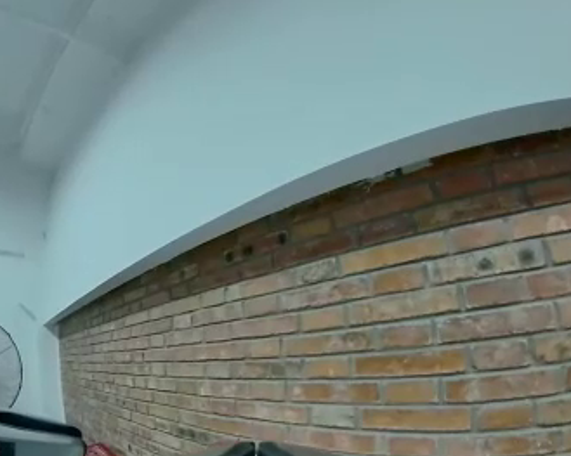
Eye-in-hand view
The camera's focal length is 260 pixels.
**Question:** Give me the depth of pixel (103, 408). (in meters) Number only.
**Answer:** 1.013

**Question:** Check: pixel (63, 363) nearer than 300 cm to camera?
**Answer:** yes

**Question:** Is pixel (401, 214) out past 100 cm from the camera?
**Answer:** no

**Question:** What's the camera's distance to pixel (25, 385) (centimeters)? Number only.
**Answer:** 129.2

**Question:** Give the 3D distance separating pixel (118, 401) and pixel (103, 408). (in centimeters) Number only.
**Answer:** 25.8

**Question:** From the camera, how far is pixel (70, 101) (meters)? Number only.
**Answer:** 1.737

